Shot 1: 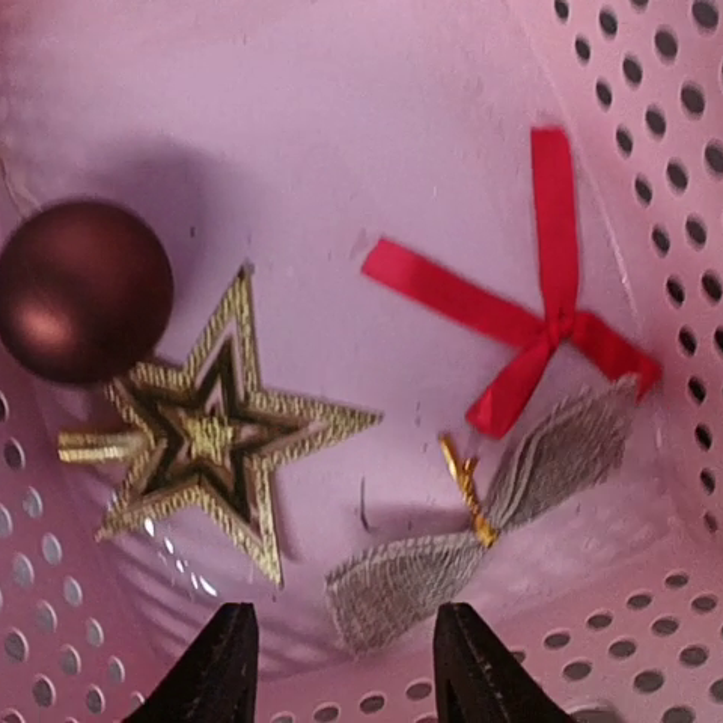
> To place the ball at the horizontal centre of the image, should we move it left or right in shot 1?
right
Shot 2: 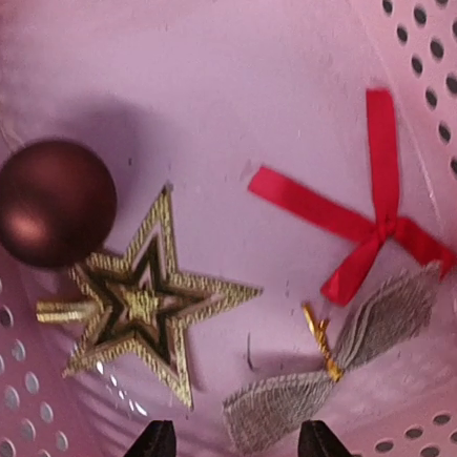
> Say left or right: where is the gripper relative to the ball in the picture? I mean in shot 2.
right
